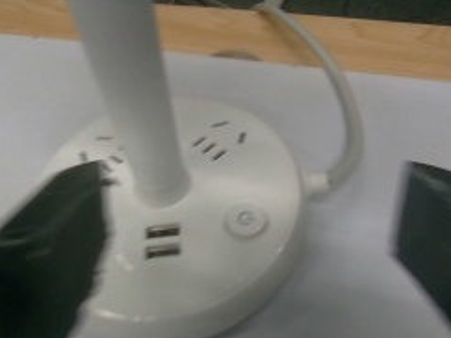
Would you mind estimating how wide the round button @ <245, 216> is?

0.6 inches

